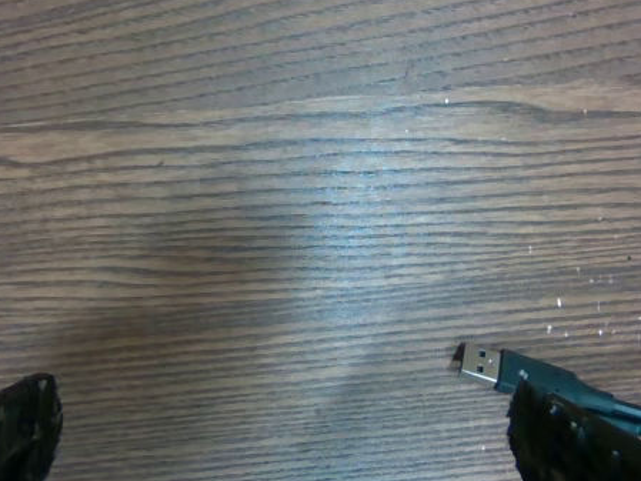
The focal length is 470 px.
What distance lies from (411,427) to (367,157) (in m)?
0.10

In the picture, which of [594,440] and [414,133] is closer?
[594,440]

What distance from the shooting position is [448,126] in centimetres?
18.0

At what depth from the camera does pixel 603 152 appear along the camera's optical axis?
186 millimetres

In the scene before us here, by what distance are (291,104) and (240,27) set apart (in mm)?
35

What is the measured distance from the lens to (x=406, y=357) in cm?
17.5

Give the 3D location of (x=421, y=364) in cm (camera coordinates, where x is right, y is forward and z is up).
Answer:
(3.7, 17.5, -4.6)

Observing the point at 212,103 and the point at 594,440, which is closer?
the point at 594,440

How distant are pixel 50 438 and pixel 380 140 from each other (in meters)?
0.14

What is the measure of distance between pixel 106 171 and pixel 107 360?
0.07 metres

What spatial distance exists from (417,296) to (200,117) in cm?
10.5

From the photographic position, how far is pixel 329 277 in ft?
0.57

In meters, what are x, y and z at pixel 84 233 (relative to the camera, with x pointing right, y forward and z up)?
(-0.086, 0.164, 0.003)

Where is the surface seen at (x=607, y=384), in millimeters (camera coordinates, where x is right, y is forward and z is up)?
(109, 183, -55)

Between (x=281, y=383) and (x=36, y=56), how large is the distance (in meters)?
0.15

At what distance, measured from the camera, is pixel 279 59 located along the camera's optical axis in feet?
0.57

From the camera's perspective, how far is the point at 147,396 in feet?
0.54

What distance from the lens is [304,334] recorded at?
0.17 meters

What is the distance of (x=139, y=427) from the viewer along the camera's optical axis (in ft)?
0.54

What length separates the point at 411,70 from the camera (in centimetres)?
17.9

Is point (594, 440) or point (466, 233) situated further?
point (466, 233)
